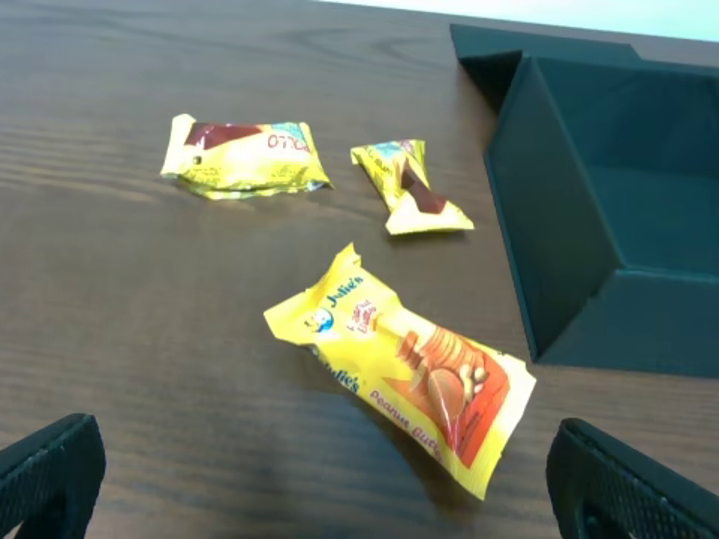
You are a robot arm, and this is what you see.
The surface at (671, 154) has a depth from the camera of 37.3 cm.
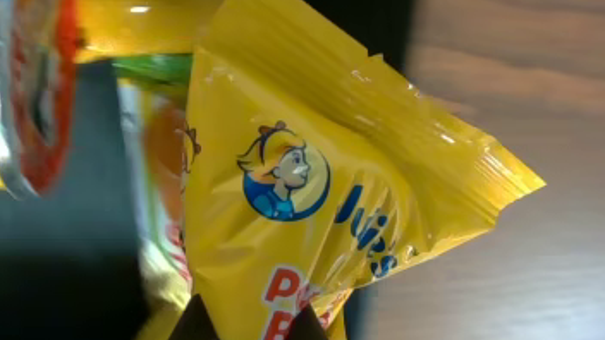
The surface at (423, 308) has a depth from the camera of 26.2 cm.
